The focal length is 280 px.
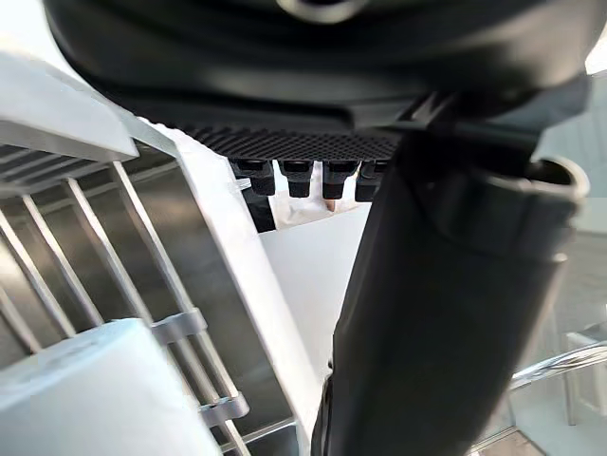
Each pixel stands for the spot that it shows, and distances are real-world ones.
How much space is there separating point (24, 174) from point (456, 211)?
0.683 ft

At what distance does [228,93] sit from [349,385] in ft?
0.216

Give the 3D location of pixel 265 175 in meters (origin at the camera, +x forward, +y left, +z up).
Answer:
(0.135, 0.025, 0.033)

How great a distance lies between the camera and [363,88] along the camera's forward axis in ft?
0.149

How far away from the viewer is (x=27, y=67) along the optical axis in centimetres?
11.6

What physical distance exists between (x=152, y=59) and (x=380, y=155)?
55 mm

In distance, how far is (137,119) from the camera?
0.216 m

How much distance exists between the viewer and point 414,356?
0.056 metres

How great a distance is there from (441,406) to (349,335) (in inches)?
0.90

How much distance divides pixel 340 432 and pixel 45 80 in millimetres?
185

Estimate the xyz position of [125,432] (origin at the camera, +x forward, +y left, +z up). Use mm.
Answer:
(106, 73, -71)

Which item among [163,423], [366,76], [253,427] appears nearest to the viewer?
[366,76]

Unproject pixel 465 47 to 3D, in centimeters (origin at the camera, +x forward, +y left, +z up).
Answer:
(3.9, -2.0, 2.7)

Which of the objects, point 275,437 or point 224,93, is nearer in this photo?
point 224,93

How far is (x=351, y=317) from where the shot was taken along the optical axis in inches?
2.60

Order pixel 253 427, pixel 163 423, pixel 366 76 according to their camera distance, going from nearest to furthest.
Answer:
pixel 366 76 < pixel 163 423 < pixel 253 427

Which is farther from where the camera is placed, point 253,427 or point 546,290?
point 253,427

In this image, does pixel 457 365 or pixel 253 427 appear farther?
pixel 253 427

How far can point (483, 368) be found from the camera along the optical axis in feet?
0.177

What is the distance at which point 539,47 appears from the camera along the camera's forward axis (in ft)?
0.127

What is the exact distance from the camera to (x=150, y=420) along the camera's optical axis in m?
0.117

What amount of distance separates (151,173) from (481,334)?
32.7 centimetres

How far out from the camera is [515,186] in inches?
1.66
